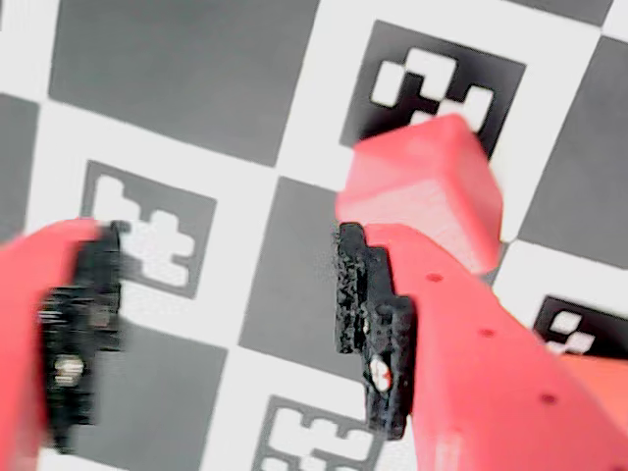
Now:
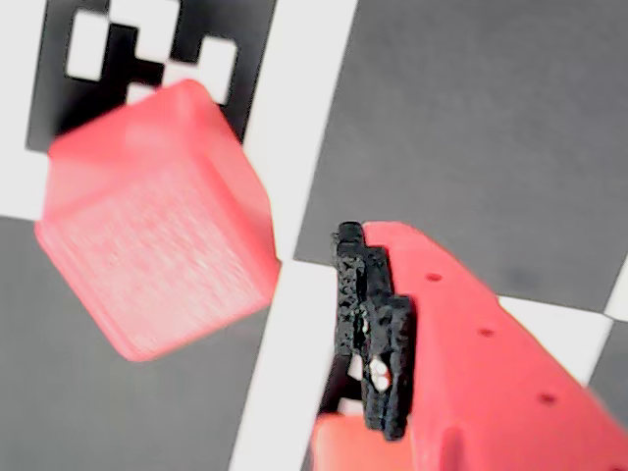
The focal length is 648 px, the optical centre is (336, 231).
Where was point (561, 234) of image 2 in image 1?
out of view
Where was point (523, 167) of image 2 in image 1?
[609, 232]
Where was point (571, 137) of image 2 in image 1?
out of view
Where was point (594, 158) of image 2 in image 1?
out of view
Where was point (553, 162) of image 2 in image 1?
out of view
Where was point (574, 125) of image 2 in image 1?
out of view
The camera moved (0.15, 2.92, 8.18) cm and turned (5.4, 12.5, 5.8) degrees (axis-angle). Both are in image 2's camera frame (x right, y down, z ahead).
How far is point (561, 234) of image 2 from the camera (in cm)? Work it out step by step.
Same point in image 1: out of view, so can't triangulate
Depth by eye ≈ 15.5 cm
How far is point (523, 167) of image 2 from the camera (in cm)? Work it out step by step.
Same point in image 1: (609, 232)
Lens distortion: too large to triangulate
Depth by eye ≈ 14.9 cm
